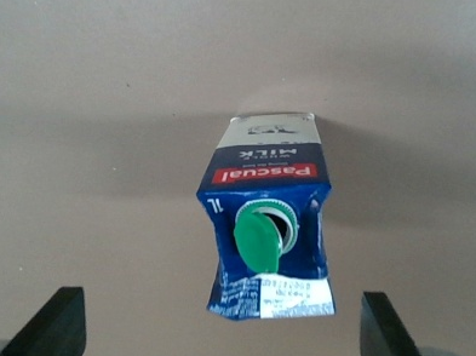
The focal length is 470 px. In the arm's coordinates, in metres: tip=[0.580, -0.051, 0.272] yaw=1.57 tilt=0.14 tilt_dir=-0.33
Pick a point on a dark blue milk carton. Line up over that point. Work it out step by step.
Dark blue milk carton: at (264, 189)
Going straight down, the gripper lands at: (239, 232)
Gap right in the picture ≈ 0.013 m
Gap up in the picture ≈ 0.017 m
Picture right, in the arm's axes = (cos(yaw), sin(yaw)) = (cos(1.57), sin(1.57)) = (0.001, 1.000)
Picture up, in the arm's axes = (-sin(yaw), cos(yaw)) = (-1.000, 0.001)
Move = gap right * picture right + gap up * picture up = 0.013 * (0.001, 1.000) + 0.017 * (-1.000, 0.001) = (-0.017, 0.013) m
New position = tip + move = (0.580, -0.051) + (-0.017, 0.013) = (0.563, -0.038) m
Length of the move = sqrt((-0.017)^2 + 0.013^2) = 0.021 m
Already lined up (within 0.02 m)? 0.021 >= 0.02, so no
